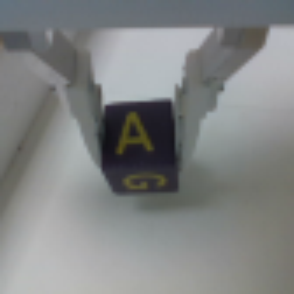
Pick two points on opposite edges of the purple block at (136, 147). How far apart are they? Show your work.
Real span ≈ 3.4 cm
Opposite edges: (103, 147), (173, 147)
Span in the image = 173 - 103 = 70 px
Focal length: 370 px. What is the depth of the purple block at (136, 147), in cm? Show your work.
Distance = focal length × real span / span in the image = 370 × 3.4 / 70 = 18.0 cm
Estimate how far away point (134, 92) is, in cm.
26.4
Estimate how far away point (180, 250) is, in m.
0.20
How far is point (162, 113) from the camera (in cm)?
18.3
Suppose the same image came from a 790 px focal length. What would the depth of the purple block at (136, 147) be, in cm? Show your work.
Distance = focal length × real span / span in the image = 790 × 3.4 / 70 = 38.4 cm
